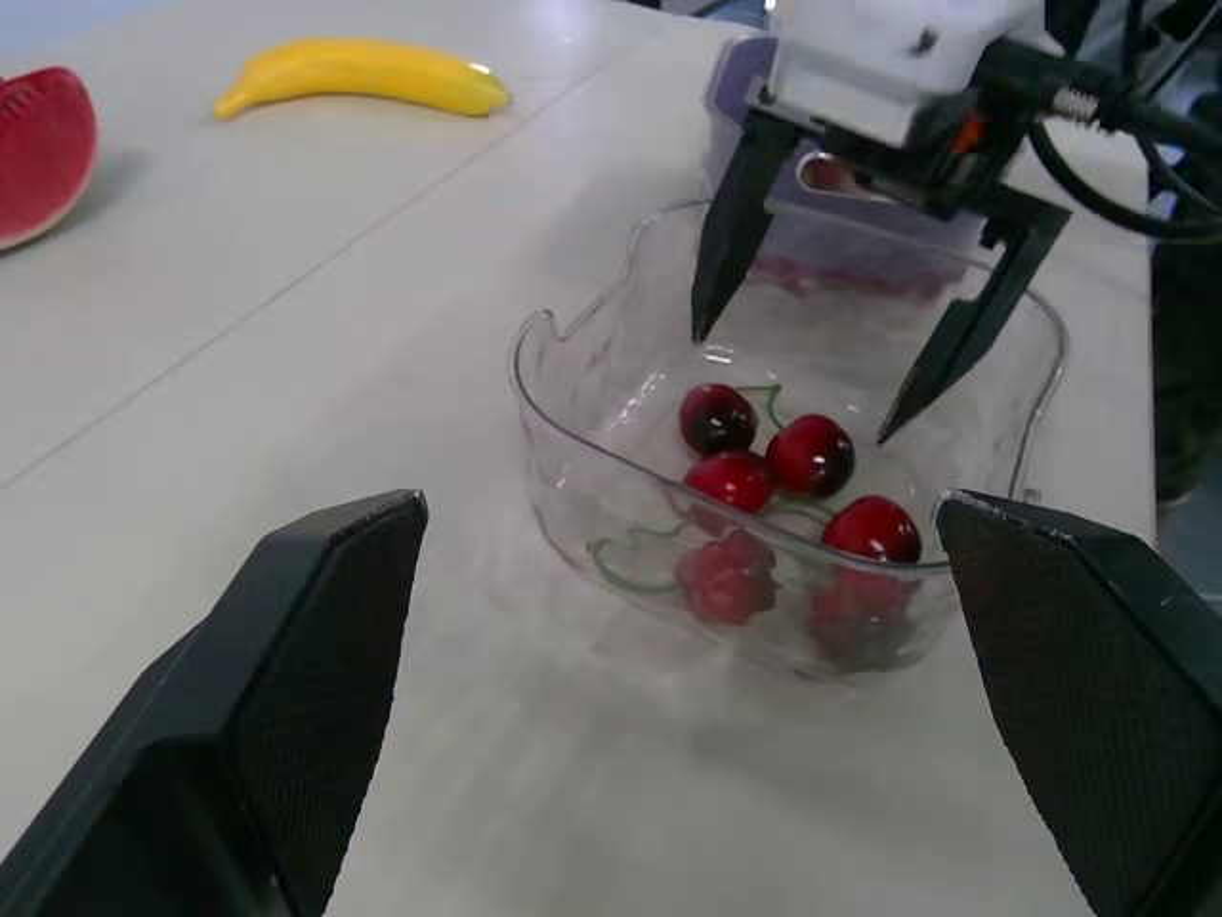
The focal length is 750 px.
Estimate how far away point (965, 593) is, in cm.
9.7
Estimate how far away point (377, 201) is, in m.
0.416
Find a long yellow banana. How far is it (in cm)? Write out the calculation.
Pixel: (430, 77)
Opposite edges: (239, 79), (493, 75)
Span in the image = sqrt((493 - 239)^2 + (79 - 75)^2) = 254 px
True span ≈ 16.5 cm
Depth = focal length * true span / span in the image = 750 * 16.5 / 254 = 48.7 cm
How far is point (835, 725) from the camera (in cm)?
21.8
